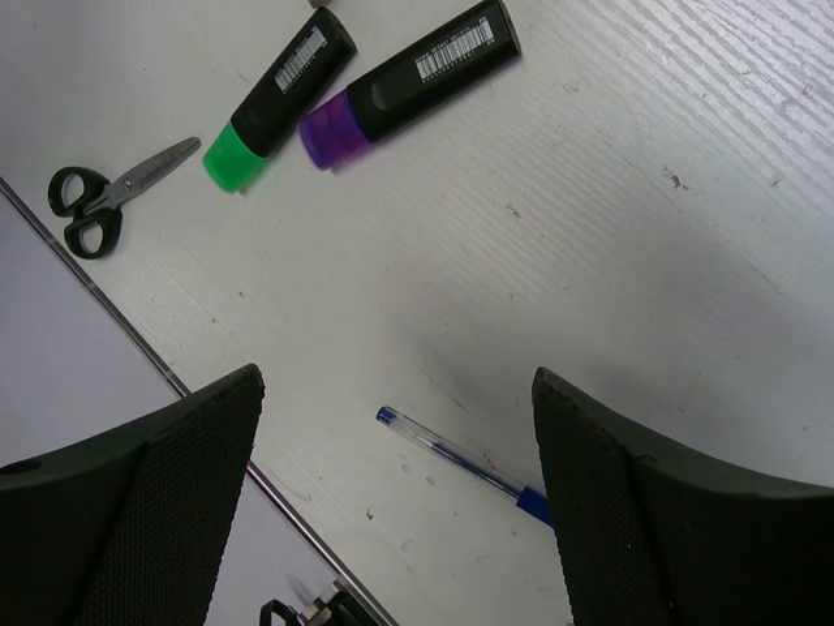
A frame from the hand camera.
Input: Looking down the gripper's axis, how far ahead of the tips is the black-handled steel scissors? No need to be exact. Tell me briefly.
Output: About 197 millimeters.
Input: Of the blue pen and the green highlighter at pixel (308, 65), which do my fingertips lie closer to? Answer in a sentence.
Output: The blue pen sits closer.
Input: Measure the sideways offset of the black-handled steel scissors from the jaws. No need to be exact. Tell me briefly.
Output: Just about 217 millimeters to the left.
